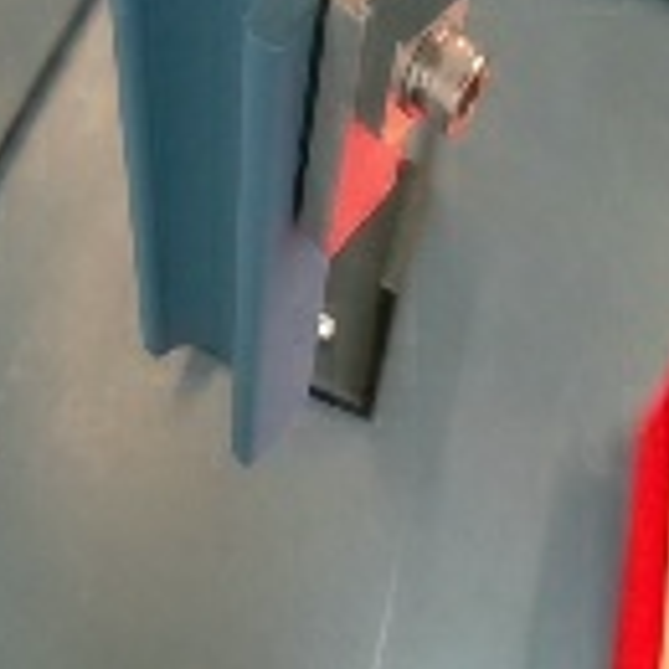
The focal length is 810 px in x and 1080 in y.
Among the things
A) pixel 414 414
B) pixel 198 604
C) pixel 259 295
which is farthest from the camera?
pixel 414 414

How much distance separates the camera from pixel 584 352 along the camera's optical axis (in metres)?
0.410

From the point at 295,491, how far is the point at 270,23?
0.869 feet

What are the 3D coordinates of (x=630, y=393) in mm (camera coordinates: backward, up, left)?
(-402, -20, -135)

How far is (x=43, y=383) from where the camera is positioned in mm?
369

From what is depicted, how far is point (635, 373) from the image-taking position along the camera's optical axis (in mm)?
408

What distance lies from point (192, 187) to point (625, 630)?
0.829ft

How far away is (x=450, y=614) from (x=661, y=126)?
0.258 metres

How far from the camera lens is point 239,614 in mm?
336

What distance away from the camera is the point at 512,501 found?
1.221 ft

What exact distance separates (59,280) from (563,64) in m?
0.308

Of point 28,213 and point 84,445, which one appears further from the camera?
point 28,213

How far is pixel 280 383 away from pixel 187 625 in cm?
18.4

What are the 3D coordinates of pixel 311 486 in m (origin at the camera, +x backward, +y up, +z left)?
(-0.364, -0.050, 0.011)

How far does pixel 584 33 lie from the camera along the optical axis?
51.0cm

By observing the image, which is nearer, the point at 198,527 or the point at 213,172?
the point at 213,172

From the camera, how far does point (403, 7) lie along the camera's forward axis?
110 mm

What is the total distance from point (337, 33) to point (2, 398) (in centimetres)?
30.3

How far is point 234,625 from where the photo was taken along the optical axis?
13.14 inches

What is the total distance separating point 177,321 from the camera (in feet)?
0.635

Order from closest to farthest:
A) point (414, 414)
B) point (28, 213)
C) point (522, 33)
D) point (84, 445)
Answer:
point (84, 445) → point (414, 414) → point (28, 213) → point (522, 33)

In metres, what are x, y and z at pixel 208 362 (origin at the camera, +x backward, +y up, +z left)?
(-0.384, -0.010, 0.061)
